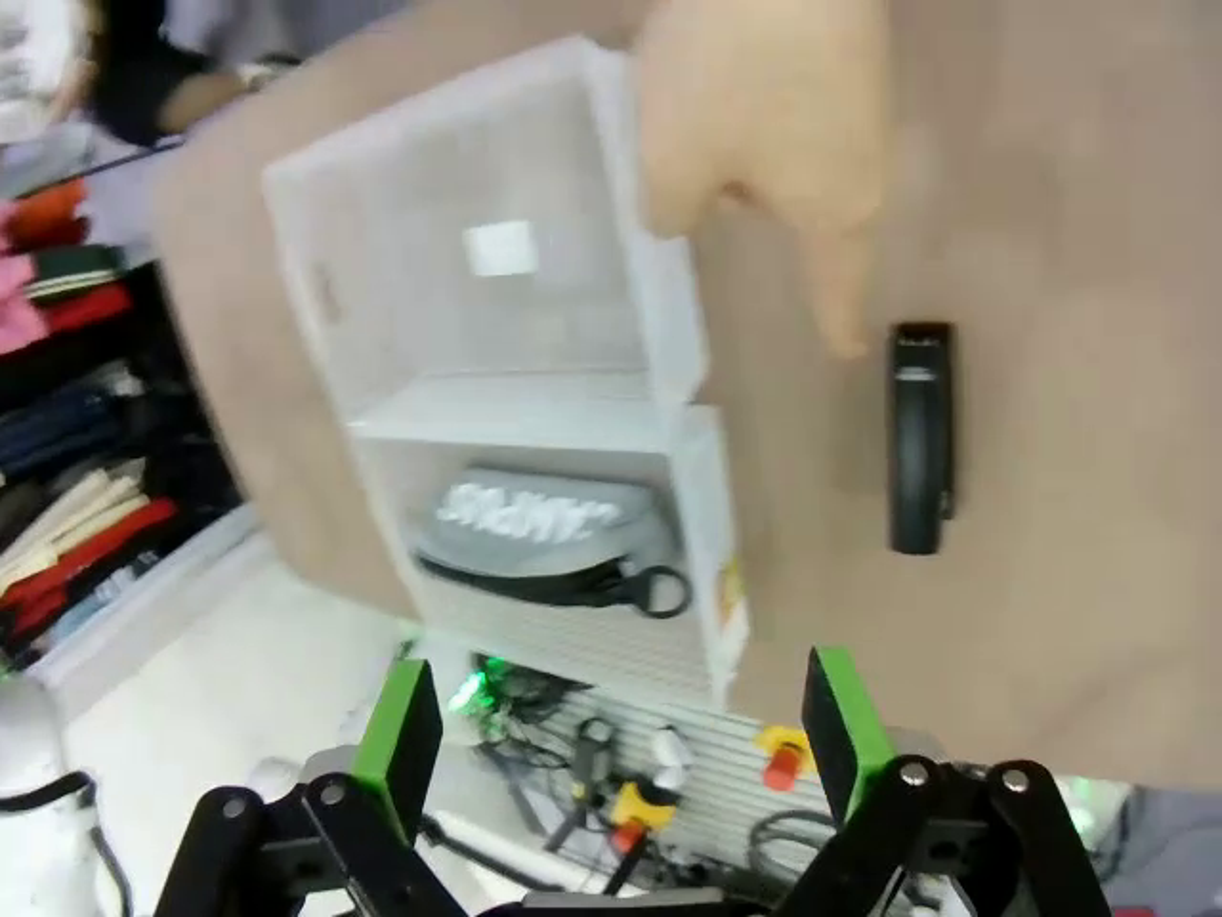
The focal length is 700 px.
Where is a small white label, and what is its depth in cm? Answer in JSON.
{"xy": [503, 249], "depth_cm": 44.8}
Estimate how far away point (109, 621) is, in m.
1.72
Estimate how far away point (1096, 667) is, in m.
0.37
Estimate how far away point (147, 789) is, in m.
1.43
